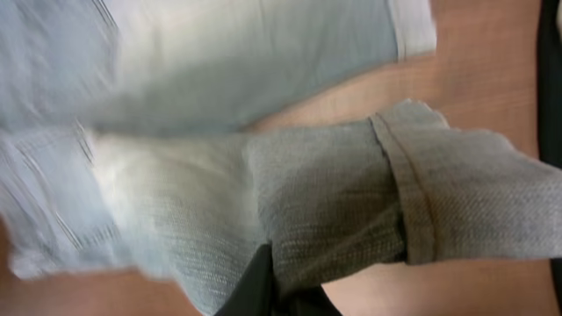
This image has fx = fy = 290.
The camera depth at the surface at (334, 290) is 288 millimeters.
Out of the surface at (112, 281) and the surface at (388, 286), closest to the camera is the surface at (388, 286).
The Euclidean distance from the surface at (397, 288) to the surface at (112, 281) measures 324 millimeters.
The direct distance between the surface at (475, 290) and the surface at (388, 286) works out to 76 millimeters.
In this image, the depth of the surface at (475, 290) is roughly 260 millimeters.
The estimated depth of the surface at (471, 52) from the camera is 248 millimeters.
A string stretched from the surface at (334, 290) to the surface at (471, 52) would measure 258 millimeters.
The surface at (397, 288) has a depth from the camera of 275 millimeters.
